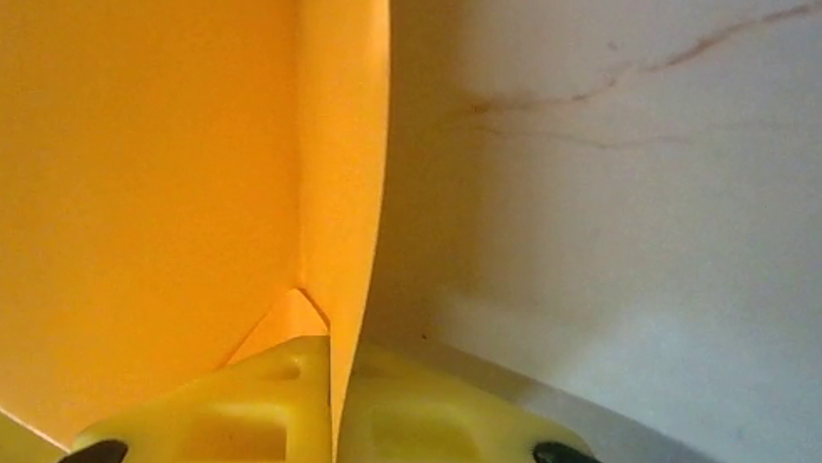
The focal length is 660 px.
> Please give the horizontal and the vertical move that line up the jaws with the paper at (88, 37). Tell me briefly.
Roughly 3.0 cm left and 4.7 cm up.
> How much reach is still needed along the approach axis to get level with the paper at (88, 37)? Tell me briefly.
0.7 cm in the pointing direction.
